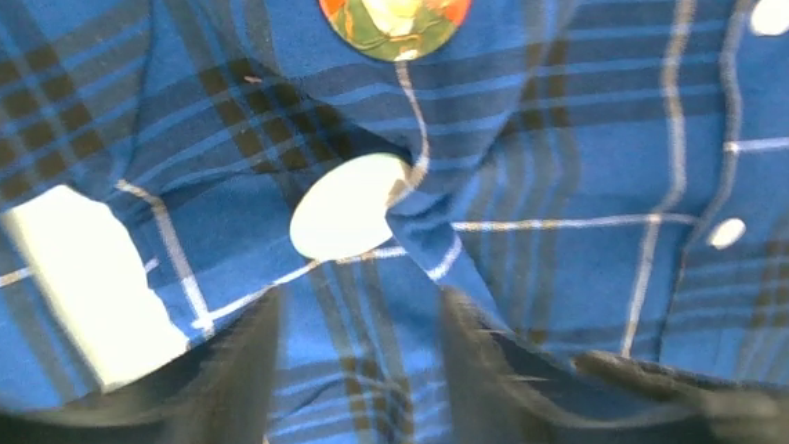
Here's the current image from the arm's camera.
- lateral correction for the blue plaid garment near (582, 105): Right 7.2 cm.
- remaining stroke from the gripper tips to the blue plaid garment near (582, 105): 6.0 cm.
